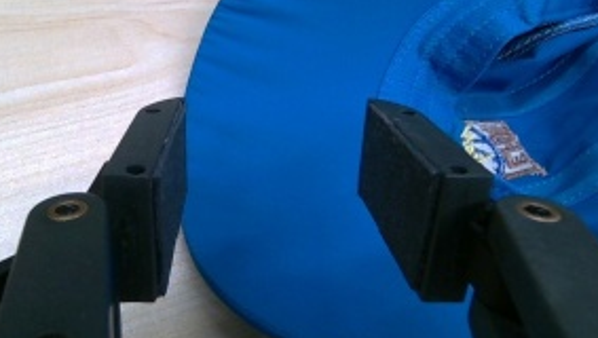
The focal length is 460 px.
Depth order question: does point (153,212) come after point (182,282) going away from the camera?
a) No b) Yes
a)

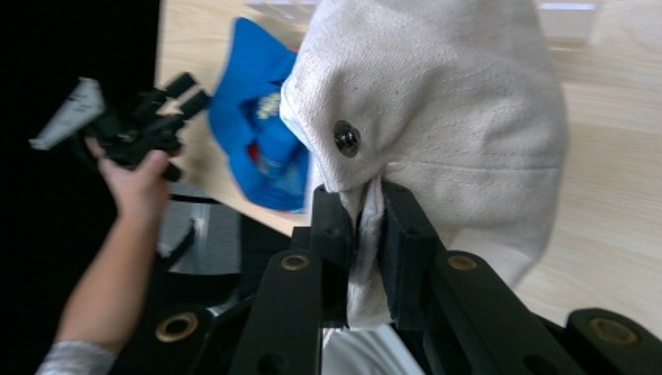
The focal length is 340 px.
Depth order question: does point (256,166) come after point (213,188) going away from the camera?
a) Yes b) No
b)

